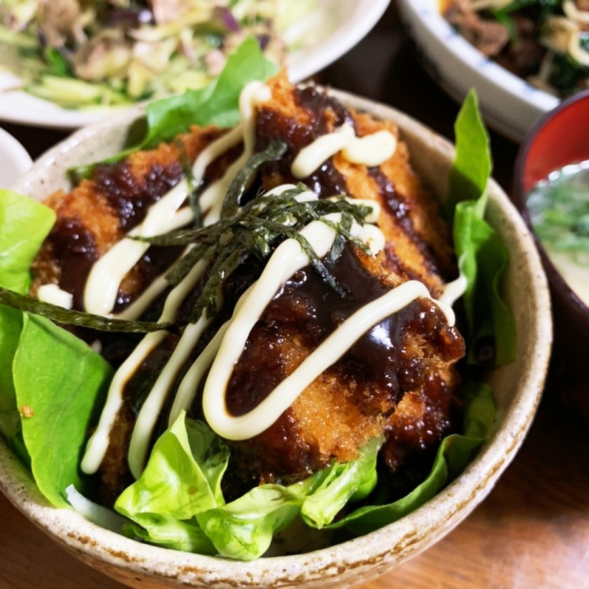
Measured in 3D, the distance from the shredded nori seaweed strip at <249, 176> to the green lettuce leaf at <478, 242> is 0.069 metres.
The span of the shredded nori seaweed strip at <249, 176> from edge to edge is 0.004 metres.
